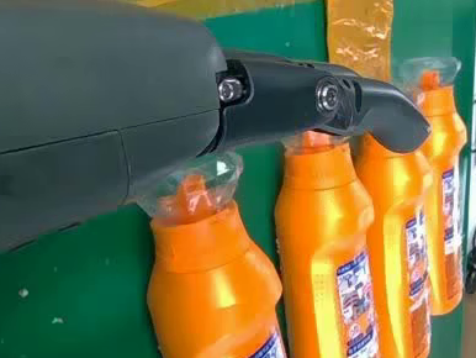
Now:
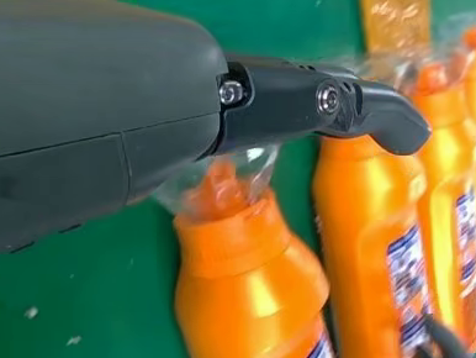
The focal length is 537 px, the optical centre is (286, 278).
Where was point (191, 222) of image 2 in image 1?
[165, 225]
